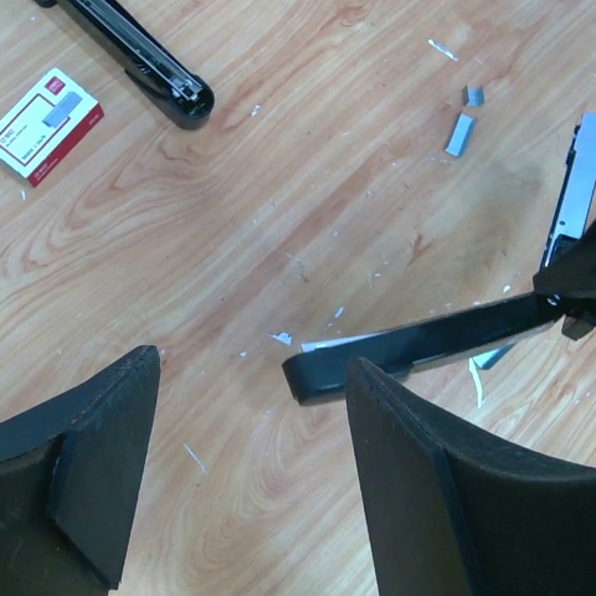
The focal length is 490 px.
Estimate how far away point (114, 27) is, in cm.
30.9
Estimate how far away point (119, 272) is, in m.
0.31
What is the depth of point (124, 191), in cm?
31.9
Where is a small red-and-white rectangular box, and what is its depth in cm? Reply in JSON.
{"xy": [58, 112], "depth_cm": 30.5}
